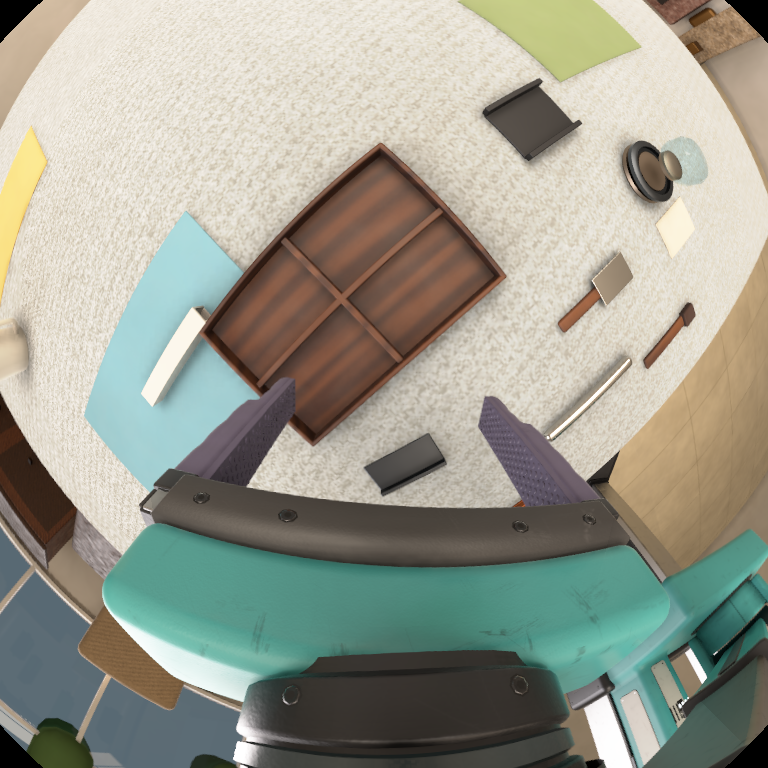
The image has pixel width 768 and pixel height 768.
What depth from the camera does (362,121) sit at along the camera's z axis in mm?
214

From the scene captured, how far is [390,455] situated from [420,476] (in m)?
0.039

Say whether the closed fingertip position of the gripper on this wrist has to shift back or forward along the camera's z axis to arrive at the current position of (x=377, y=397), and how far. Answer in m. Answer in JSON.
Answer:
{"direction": "forward", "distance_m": 0.091}

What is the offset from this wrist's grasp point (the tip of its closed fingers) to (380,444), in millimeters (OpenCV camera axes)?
(-7, 49, 107)

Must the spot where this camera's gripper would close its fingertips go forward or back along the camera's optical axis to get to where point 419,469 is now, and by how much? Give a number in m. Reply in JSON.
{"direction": "forward", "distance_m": 0.113}

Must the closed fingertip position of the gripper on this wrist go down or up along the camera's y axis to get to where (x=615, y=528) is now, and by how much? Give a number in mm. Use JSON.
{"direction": "down", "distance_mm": 28}

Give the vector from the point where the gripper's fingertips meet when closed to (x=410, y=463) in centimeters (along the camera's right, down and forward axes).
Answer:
(2.4, 7.1, 11.1)

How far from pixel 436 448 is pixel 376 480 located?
0.245 feet

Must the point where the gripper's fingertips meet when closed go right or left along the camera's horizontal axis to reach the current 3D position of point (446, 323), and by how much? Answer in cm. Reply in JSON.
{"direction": "right", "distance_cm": 4.9}

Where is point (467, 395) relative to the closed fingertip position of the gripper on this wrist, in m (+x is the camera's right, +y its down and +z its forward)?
(0.078, -0.002, 0.090)

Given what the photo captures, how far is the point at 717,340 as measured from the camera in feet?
3.270

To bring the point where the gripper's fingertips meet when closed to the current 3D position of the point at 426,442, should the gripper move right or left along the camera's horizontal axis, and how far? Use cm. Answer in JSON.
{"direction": "right", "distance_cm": 4.0}

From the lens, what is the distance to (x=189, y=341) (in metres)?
0.258

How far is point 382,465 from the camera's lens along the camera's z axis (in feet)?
1.049

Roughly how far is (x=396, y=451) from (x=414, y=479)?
0.121 feet

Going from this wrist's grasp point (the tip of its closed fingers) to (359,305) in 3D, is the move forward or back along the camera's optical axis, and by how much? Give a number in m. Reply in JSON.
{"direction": "forward", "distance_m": 0.059}

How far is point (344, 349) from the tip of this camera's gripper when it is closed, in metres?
0.093

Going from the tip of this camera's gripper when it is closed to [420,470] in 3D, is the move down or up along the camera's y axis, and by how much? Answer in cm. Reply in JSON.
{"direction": "down", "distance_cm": 7.9}

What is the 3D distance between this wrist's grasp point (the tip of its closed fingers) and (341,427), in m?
0.116

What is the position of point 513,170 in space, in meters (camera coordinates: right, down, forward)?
(0.122, -0.202, 0.226)
